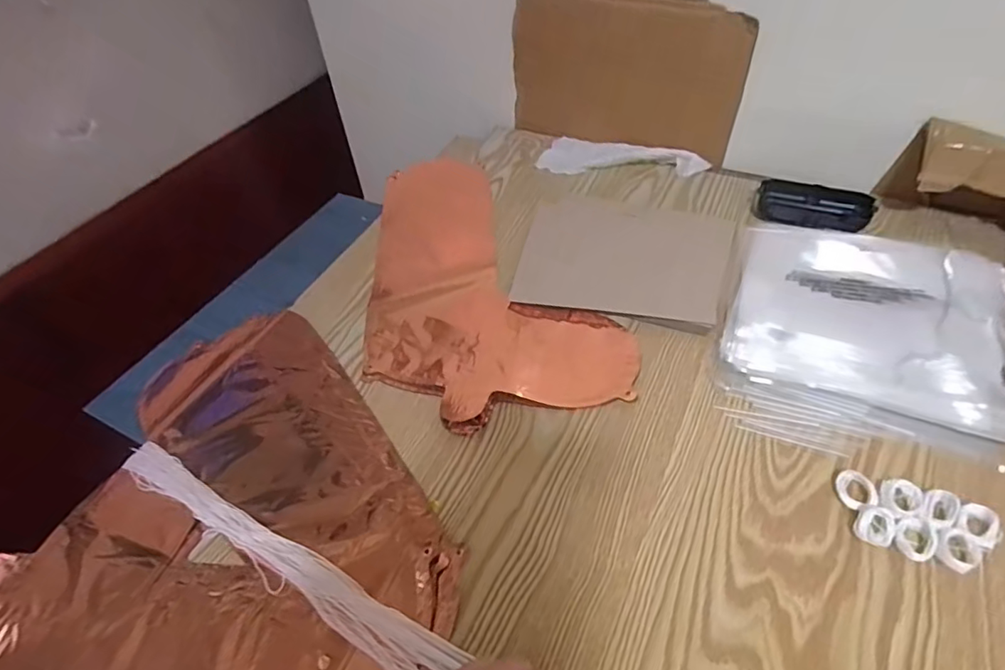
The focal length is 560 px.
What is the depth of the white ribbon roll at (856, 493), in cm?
38.9
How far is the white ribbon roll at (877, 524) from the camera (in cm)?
37.1
